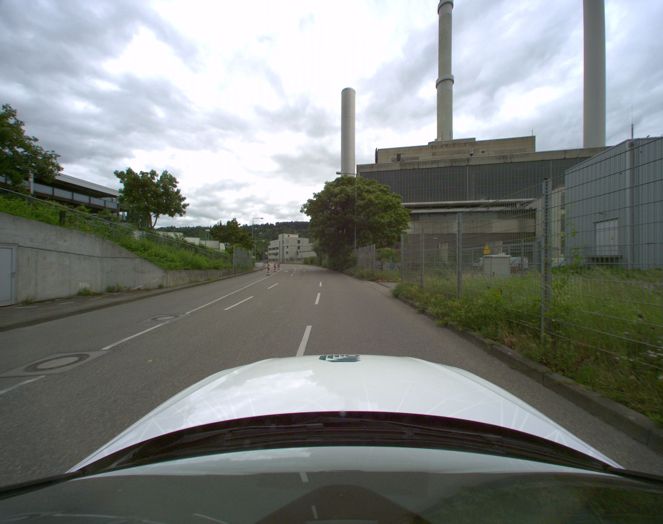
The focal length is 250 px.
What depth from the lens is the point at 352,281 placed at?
18.1 m

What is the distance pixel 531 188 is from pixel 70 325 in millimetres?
10911

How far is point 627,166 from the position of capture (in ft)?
8.73

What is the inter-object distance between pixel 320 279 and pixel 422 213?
50658mm

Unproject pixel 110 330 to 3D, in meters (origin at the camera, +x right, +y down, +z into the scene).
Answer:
(-5.51, 1.68, 6.05)

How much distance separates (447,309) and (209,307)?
7.91 meters

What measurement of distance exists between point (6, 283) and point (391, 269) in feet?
66.2

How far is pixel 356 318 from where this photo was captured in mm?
6795

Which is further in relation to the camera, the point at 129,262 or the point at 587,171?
the point at 129,262

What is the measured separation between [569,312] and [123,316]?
10.7 meters

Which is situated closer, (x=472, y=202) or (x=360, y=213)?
(x=360, y=213)

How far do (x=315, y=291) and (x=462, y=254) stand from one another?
788cm

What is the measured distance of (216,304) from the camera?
941cm

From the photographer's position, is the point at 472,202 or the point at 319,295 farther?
the point at 472,202

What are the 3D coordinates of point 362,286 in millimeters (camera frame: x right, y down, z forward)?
(1544, 1518, 14756)

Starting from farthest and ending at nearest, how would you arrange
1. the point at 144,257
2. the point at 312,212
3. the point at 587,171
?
the point at 312,212 → the point at 144,257 → the point at 587,171

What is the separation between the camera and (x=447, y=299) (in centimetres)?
637

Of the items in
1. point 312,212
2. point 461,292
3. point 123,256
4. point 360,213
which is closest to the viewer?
point 461,292

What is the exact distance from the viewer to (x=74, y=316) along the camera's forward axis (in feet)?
25.6

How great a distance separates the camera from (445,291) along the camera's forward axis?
713 centimetres

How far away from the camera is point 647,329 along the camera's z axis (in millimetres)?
2636

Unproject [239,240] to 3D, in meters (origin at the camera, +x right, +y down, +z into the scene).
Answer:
(-14.84, -3.05, 38.21)

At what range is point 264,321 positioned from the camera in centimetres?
647
